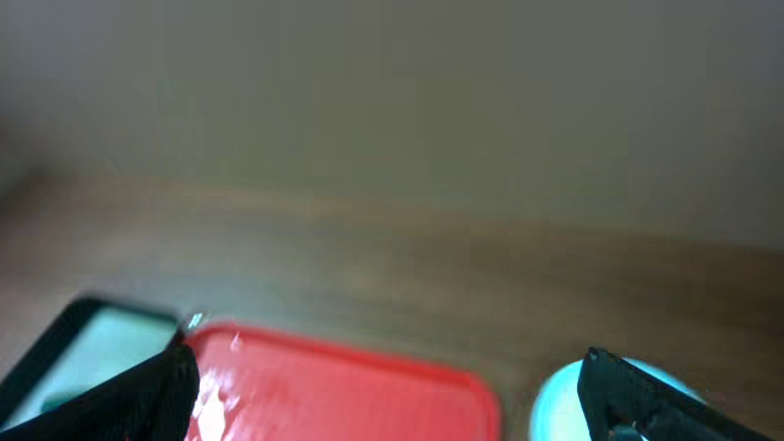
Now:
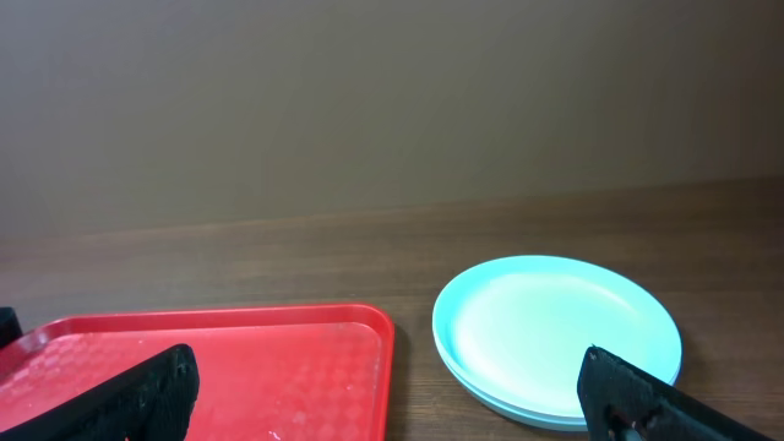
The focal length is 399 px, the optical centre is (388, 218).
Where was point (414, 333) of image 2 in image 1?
[513, 410]
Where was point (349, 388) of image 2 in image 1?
out of view
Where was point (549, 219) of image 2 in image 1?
[650, 282]
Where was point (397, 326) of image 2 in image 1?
[497, 399]
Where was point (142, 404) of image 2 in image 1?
on the gripper
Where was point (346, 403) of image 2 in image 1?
out of view
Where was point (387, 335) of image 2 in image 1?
[492, 417]
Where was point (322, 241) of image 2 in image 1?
[425, 260]
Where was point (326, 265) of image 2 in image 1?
[431, 297]
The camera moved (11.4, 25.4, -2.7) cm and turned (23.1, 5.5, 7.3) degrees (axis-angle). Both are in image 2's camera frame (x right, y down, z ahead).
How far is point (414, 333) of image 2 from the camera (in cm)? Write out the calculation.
In image 1: (513, 410)
Lens distortion: small
Corrected for the turn = (513, 410) rotated by (-23.1, -5.5, -7.3) degrees = (549, 635)
Shift in y = 635 - 333 = 302 px
Pixels from centre = 635 - 218 = 417 px
Depth = (focal length * move down - pixels from centre * move ahead) / shift = (399 * 25.4 - 417 * (-2.7)) / 302 = (10134.6 - (-1125.9)) / 302 = 11260.5 / 302 = 37.3 cm
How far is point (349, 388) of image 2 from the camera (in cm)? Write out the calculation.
In image 1: out of view, so can't triangulate
Estimated depth ≈ 31.6 cm
